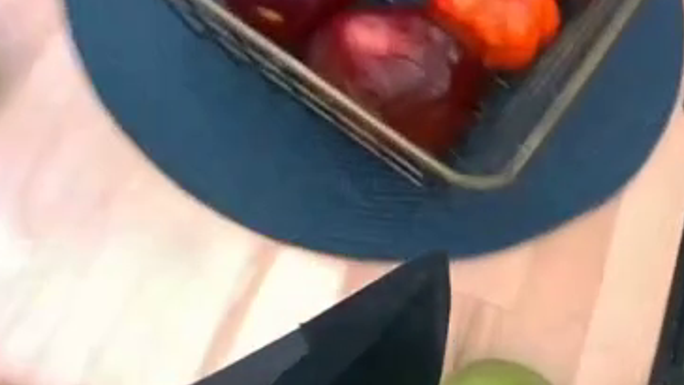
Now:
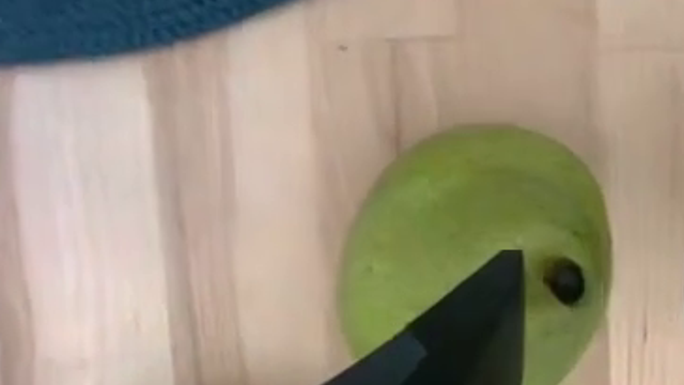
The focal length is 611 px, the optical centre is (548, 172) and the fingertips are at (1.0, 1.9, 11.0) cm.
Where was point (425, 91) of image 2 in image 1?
[485, 332]
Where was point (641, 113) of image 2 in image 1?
out of view
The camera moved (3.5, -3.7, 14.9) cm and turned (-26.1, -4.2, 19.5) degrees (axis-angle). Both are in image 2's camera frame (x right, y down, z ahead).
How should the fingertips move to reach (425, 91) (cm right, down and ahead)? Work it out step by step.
In image 1: (485, 332)
Lens distortion: small
With the camera's turn undone = (485, 332) rotated by (26.1, 4.2, -19.5) degrees = (539, 58)
Disparity in x = 539 - 425 = 114 px
Pixels from centre = 539 - 548 = -9 px
Depth = (focal length × move right - pixels from centre × move ahead) / disparity = (611 × 3.5 - (-9) × 14.9) / 114 = (2138.5 - (-134.1)) / 114 = 2272.6 / 114 = 19.9 cm
Right of the camera = (x - centre x) × depth / focal length = (425 - 548) × 19.9 / 611 = -4.0 cm
Down from the camera = (y - centre y) × depth / focal length = (91 - 172) × 19.9 / 611 = -2.6 cm
Offset = (right, down, depth) - fingertips = (-4.0, -2.6, 19.9) - (1.0, 1.9, 11.0) = (-5.0, -4.5, 8.9) cm
Between the fingers? no
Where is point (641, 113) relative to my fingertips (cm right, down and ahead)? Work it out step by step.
In image 1: out of view, so can't triangulate
Estimated depth ≈ 20.2 cm
Right of the camera = (x - centre x) × depth / focal length = (641 - 548) × 20.2 / 611 = 3.1 cm
Down from the camera = (y - centre y) × depth / focal length = (113 - 172) × 20.2 / 611 = -2.0 cm
Offset = (right, down, depth) - fingertips = (3.1, -2.0, 20.2) - (1.0, 1.9, 11.0) = (2.1, -3.9, 9.2) cm
Between the fingers? no
